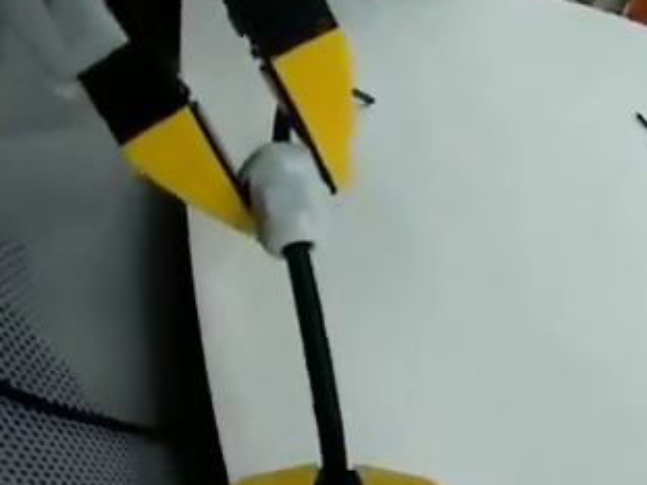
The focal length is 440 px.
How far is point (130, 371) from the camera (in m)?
0.20
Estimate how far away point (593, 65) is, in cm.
45.5
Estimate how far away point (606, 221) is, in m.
0.30
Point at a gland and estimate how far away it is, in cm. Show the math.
Position in the image: (286, 198)
Endpoints: (250, 205), (325, 187)
Span in the image = sqrt((325 - 250)^2 + (205 - 187)^2) = 77 px
Actual span ≈ 2.0 cm
Distance = focal length * actual span / span in the image = 440 * 2.0 / 77 = 11.4 cm
